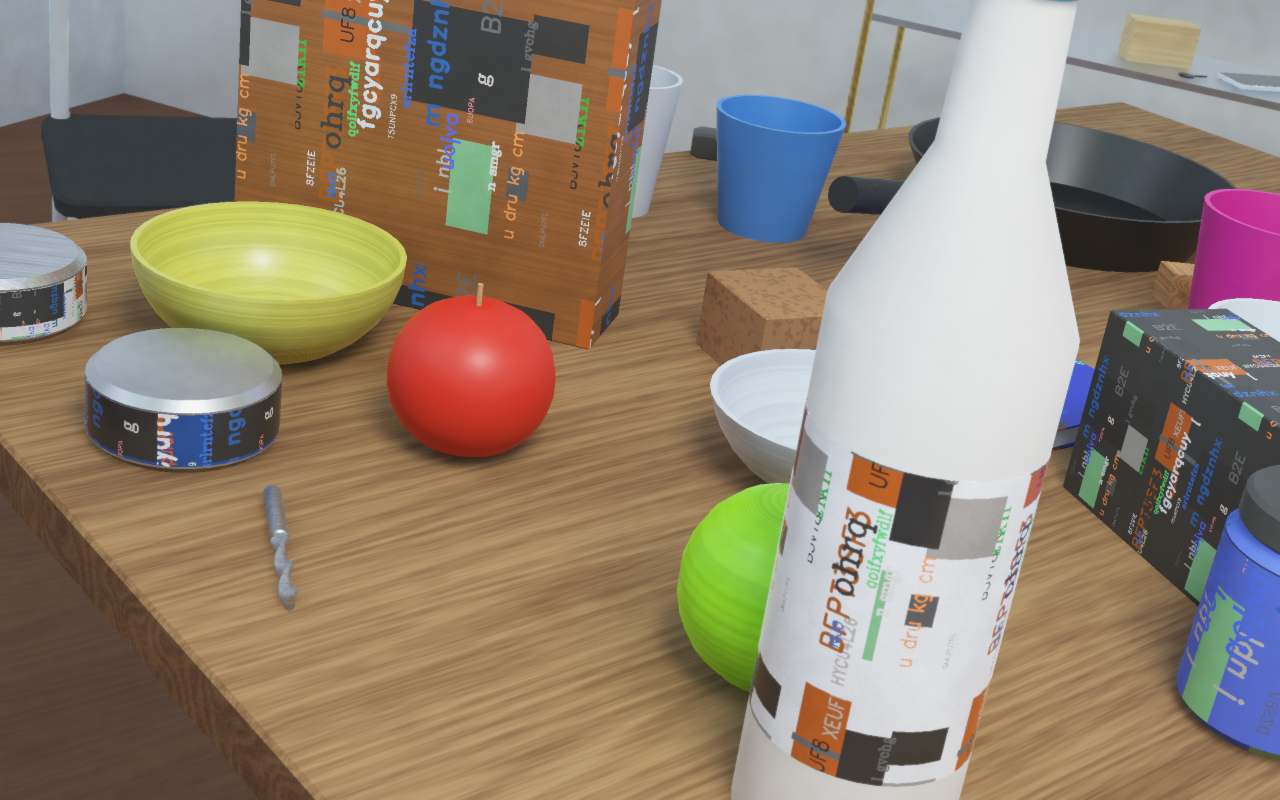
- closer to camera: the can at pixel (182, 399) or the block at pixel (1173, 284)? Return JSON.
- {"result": "can"}
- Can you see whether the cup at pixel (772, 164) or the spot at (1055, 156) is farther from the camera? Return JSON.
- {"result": "spot at (1055, 156)"}
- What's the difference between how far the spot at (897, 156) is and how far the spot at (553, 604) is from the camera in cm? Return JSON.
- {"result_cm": 66.3}
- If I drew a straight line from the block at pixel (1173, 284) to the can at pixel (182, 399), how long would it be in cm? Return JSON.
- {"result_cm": 66.1}
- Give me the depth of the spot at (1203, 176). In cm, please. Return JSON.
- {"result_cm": 125.6}
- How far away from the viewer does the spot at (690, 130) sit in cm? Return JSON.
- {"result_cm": 378.4}
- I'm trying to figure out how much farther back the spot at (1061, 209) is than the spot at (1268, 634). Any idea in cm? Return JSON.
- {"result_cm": 48.7}
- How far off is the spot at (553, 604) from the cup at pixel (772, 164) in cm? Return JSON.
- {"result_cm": 48.1}
